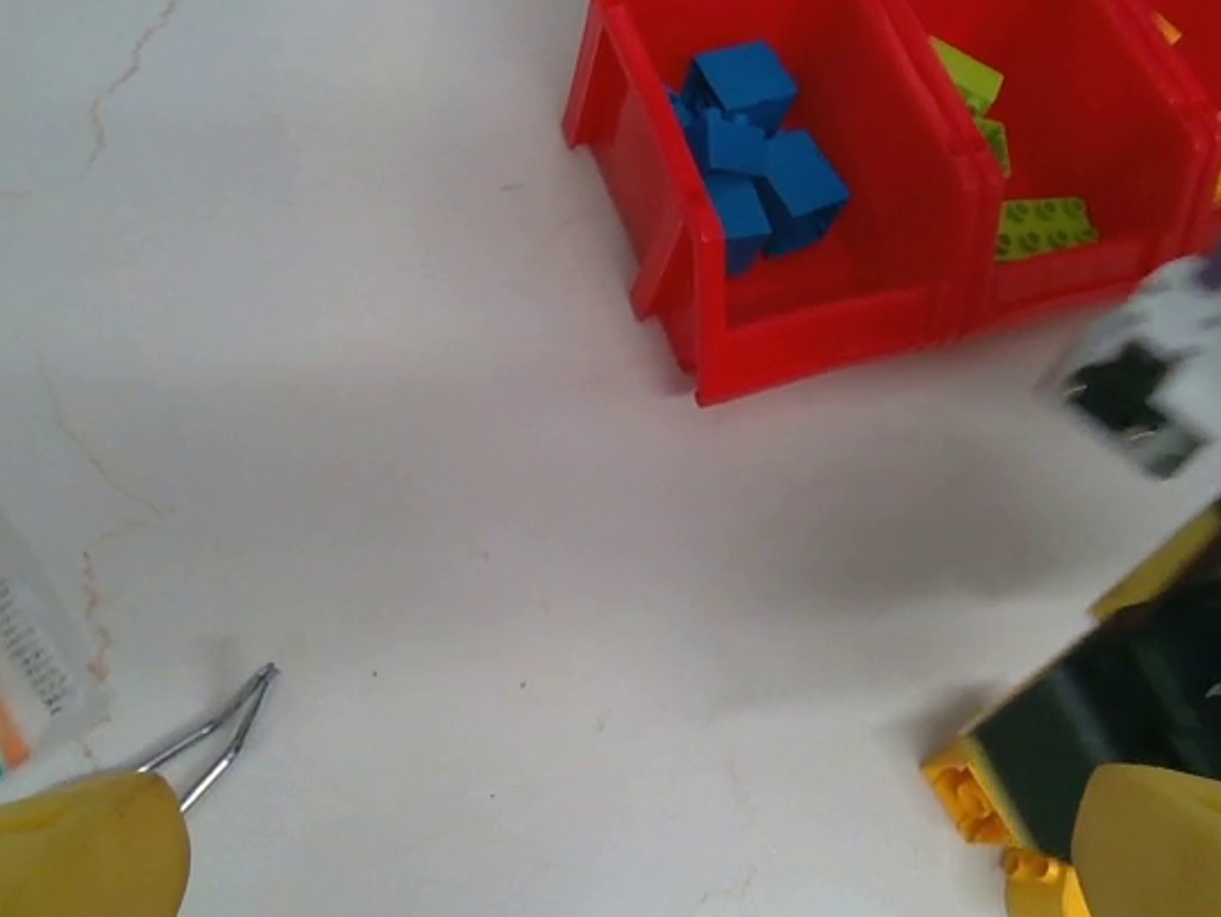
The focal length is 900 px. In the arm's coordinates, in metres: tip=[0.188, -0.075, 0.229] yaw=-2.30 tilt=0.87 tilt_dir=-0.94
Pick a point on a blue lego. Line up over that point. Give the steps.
Blue lego: pixel (740, 78)
Spot straight below the gripper: (471, 846)
Offset right in the picture ~ 0.096 m
Offset up in the picture ~ 0.307 m
Picture right, in the arm's axes = (cos(yaw), sin(yaw)) = (cos(-2.30), sin(-2.30)) = (-0.666, -0.746)
Picture up, in the arm's axes = (-sin(yaw), cos(yaw)) = (0.746, -0.666)
Move = offset right * picture right + offset up * picture up = 0.096 * (-0.666, -0.746) + 0.307 * (0.746, -0.666) = (0.165, -0.276) m
Goal = tip + move = (0.188, -0.075) + (0.165, -0.276) = (0.353, -0.351) m
Length of the move = sqrt(0.165**2 + (-0.276)**2) = 0.322 m
Already lined up (within 0.02 m)? 0.322 >= 0.02, so no
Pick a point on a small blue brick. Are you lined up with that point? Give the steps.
Small blue brick: pixel (736, 196)
Spot straight below the gripper: (471, 846)
Offset right in the picture ~ 0.091 m
Offset up in the picture ~ 0.243 m
Picture right, in the arm's axes = (cos(yaw), sin(yaw)) = (cos(-2.30), sin(-2.30)) = (-0.666, -0.746)
Picture up, in the arm's axes = (-sin(yaw), cos(yaw)) = (0.746, -0.666)
Move = offset right * picture right + offset up * picture up = 0.091 * (-0.666, -0.746) + 0.243 * (0.746, -0.666) = (0.121, -0.230) m
Goal = tip + move = (0.188, -0.075) + (0.121, -0.230) = (0.309, -0.305) m
Length of the move = sqrt(0.121**2 + (-0.230)**2) = 0.260 m
Lined up (within 0.02 m)? 0.260 >= 0.02, so no
